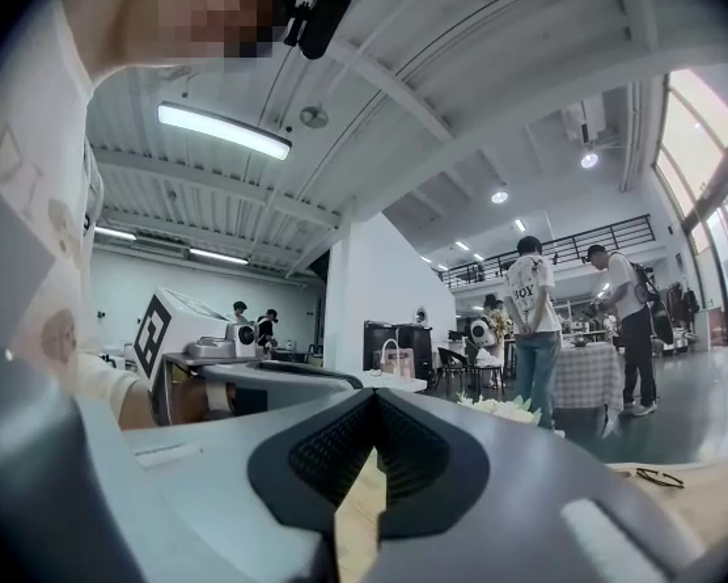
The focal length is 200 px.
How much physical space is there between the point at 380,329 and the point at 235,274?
153.10 inches

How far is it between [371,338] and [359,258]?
1.015 meters

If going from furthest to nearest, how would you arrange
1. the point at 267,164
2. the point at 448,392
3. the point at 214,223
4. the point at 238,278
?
1. the point at 238,278
2. the point at 214,223
3. the point at 448,392
4. the point at 267,164

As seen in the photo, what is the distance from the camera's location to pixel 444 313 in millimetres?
4864

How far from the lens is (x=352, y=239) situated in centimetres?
237.8

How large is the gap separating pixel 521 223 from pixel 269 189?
694.2 centimetres

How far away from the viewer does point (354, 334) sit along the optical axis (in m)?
2.179

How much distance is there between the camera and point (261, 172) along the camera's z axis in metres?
1.980

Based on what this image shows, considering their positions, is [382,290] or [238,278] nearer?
[382,290]

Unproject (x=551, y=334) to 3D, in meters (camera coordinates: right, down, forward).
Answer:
(1.318, 0.308, 1.031)

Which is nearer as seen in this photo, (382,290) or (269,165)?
(269,165)

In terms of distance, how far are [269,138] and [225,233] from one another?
9.369 feet

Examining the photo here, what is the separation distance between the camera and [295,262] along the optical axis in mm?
4194

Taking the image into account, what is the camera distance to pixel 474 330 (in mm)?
2499

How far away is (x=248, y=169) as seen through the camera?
1922 millimetres

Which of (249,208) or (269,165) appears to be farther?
(249,208)

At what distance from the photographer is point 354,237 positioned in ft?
7.832

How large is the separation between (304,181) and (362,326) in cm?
185.9

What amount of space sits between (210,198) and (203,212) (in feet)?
1.620

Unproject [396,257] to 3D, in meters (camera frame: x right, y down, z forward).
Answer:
(0.654, -0.704, 3.979)

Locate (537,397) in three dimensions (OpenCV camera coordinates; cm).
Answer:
(121.6, 76.1, 99.9)

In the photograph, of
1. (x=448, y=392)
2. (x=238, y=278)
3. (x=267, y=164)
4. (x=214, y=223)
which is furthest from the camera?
(x=238, y=278)

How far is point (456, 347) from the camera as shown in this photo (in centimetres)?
409.0
